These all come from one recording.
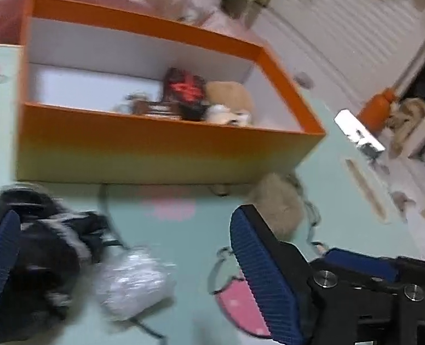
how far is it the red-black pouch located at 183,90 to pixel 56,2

It's about 0.129 m.

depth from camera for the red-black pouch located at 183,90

Somewhere near 0.283 m.

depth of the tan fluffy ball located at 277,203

The camera is 0.253 m from the tan fluffy ball located at 277,203.

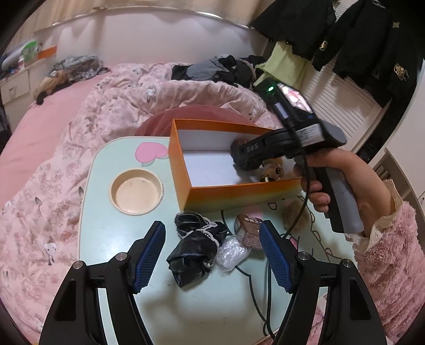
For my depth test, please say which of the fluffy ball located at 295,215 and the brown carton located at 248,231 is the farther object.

The fluffy ball is more distant.

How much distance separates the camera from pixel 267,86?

Approximately 0.174 m.

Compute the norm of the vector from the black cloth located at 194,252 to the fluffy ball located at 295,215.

Approximately 0.216 m.

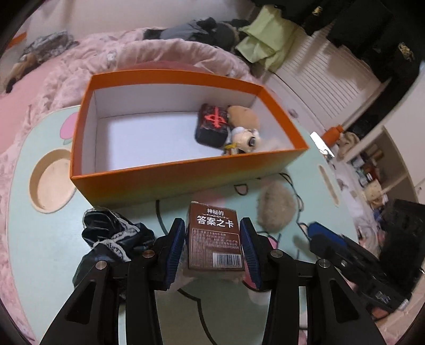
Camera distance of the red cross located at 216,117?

Its depth is about 0.192 m.

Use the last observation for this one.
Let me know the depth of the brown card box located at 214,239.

Somewhere near 0.109 m.

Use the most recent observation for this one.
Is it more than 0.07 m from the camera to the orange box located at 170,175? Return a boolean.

true

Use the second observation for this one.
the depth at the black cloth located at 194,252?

The depth is 0.142 m.

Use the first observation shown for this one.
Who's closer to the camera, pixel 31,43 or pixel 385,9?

Going with pixel 31,43.

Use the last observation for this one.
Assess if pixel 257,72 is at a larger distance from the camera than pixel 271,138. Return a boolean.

true

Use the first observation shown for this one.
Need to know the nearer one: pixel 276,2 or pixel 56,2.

Pixel 56,2 is nearer.

